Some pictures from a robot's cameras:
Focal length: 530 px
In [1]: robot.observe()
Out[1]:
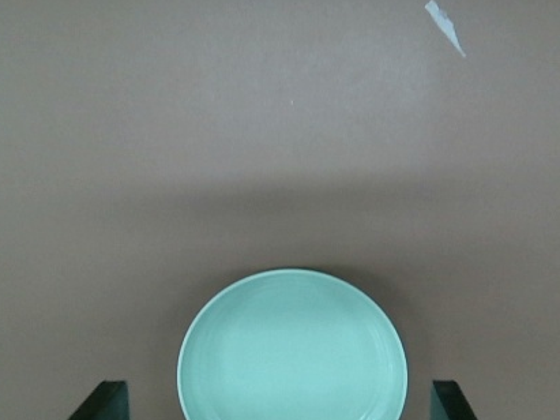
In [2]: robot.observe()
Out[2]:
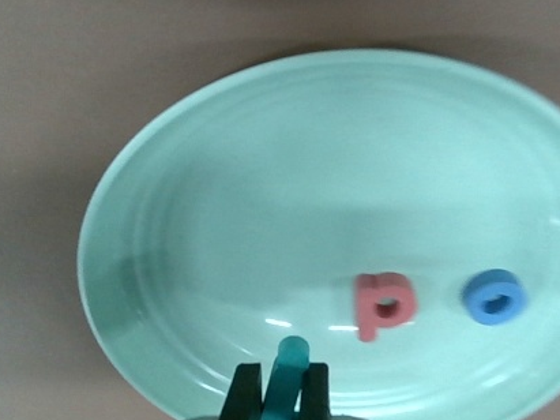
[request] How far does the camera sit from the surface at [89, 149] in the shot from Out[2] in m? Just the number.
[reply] 0.191
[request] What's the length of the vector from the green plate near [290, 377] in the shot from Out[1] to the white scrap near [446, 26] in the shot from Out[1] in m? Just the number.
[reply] 0.332
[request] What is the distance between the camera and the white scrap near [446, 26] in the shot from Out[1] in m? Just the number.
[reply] 0.426
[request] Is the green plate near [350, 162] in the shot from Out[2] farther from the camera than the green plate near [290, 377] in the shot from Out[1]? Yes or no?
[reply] No.
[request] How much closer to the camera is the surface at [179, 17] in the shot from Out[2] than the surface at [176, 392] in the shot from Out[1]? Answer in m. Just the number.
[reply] 0.331
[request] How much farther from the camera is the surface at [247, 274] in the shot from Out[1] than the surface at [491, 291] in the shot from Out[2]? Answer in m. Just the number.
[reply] 0.266
